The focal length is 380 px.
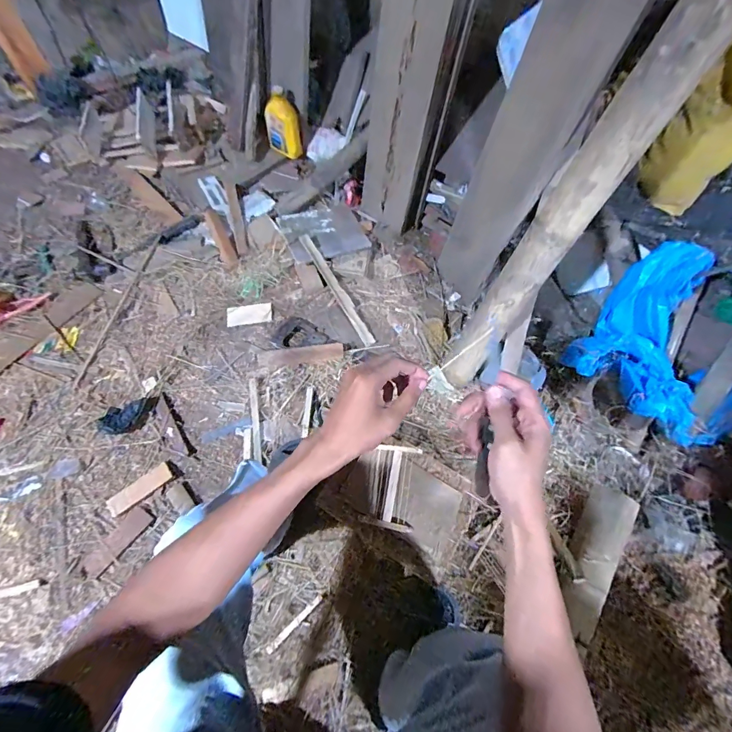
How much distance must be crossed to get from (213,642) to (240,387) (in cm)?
62.7

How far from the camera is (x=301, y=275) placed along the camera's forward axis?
42.70 inches

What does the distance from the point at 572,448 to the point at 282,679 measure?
2.485 ft

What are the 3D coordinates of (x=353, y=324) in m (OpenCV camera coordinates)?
(-0.034, -0.114, 1.035)

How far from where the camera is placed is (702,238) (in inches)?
30.12

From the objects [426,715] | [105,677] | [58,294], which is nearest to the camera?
[105,677]

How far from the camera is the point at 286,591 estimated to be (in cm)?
78.0

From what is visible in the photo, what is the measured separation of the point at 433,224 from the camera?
1165 mm

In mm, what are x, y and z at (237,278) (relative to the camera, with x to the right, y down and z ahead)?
(-368, -251, 1083)

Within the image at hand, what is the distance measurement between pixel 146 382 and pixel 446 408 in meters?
0.74

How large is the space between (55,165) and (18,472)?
969mm

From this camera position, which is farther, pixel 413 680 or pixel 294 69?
pixel 294 69

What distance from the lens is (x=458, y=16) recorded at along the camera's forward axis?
0.77 m

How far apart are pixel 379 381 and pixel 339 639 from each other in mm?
651

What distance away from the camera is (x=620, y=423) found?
0.88 m

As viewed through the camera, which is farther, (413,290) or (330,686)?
(413,290)

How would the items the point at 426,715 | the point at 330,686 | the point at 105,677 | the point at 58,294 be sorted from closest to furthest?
the point at 105,677
the point at 426,715
the point at 330,686
the point at 58,294

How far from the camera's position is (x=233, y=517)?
34.9cm

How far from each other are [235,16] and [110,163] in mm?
586

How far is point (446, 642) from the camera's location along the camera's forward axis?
67.2 centimetres

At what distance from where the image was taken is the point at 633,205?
77.0 centimetres

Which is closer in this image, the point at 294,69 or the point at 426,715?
the point at 426,715

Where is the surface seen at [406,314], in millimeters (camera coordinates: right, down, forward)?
(115, -145, 1073)
